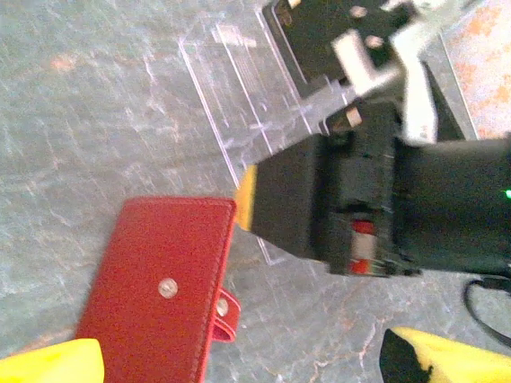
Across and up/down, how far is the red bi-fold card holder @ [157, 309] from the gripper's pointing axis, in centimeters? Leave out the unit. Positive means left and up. [4.0, -4.3]
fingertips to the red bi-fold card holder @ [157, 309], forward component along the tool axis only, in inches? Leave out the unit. 2.5
